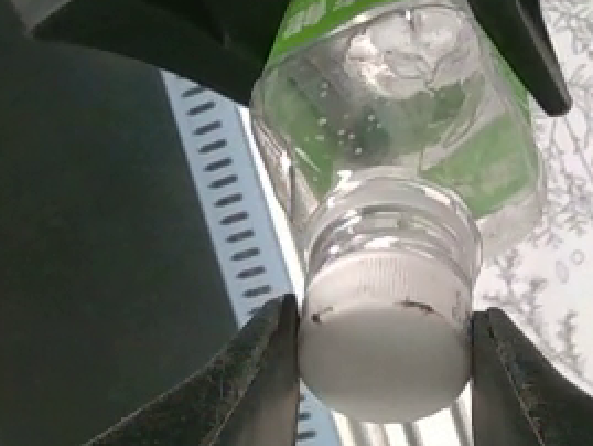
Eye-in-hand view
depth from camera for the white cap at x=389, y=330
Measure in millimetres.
Estimated at 135 mm.

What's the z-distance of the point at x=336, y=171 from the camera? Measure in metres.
Its depth is about 0.176 m.

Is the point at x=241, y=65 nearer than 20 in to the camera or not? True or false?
True.

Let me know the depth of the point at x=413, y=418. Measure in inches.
The camera is 5.7 in from the point at x=413, y=418.

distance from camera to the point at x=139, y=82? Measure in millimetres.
The camera is 532 mm from the point at x=139, y=82.

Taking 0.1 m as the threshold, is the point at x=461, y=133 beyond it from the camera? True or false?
True.

